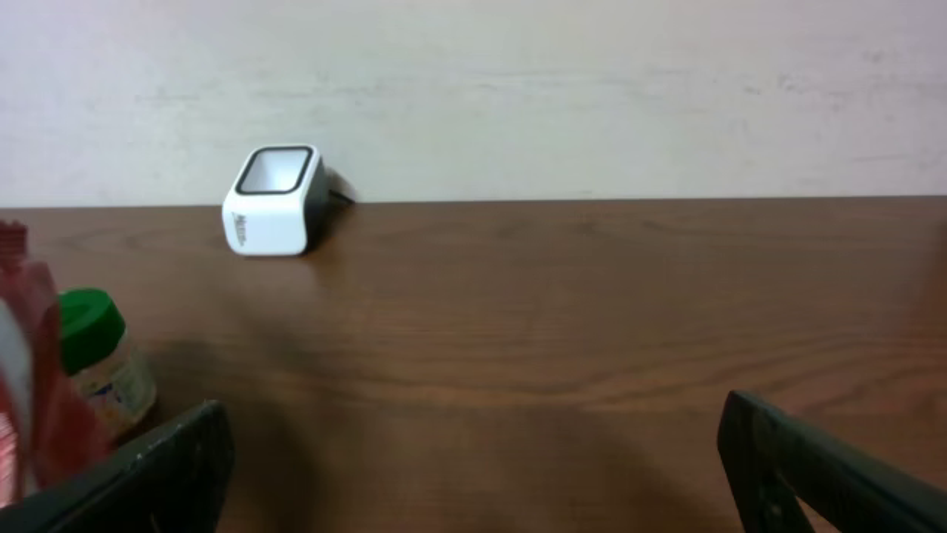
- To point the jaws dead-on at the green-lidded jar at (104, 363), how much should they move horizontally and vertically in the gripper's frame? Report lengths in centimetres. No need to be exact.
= 22 left, 10 down
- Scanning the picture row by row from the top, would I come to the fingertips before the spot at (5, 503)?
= yes
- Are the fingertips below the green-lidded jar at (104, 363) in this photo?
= yes
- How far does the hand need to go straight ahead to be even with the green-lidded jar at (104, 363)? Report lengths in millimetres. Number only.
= 163
